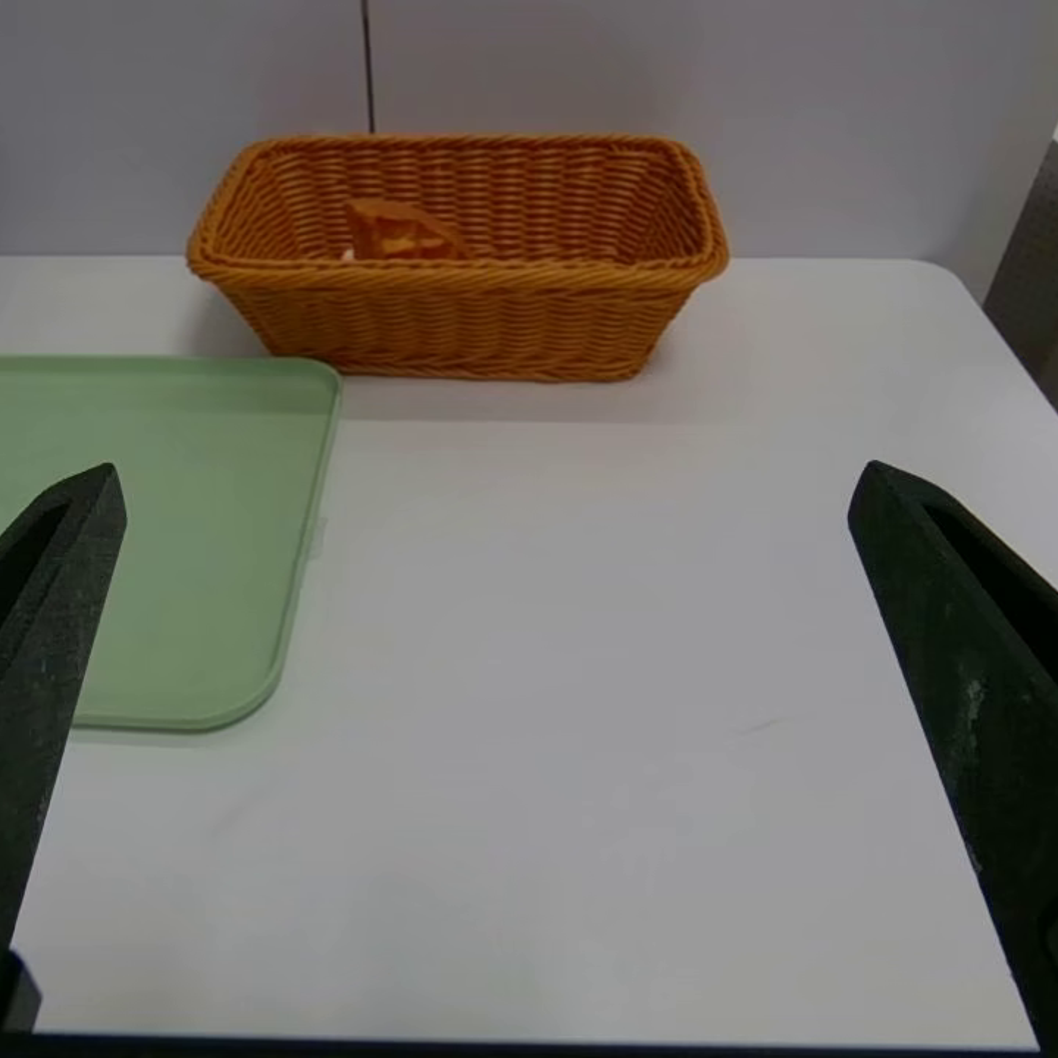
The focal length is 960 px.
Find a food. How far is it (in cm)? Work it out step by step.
Position in the image: (397, 232)
Edges: (350, 229), (456, 229)
Span in pixels = 456 - 350 = 106 px
True span ≈ 6.2 cm
Depth = focal length × true span / span in pixels = 960 × 6.2 / 106 = 56.2 cm
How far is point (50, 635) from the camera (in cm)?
9.3
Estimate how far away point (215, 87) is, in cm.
62.0
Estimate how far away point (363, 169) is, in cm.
63.0
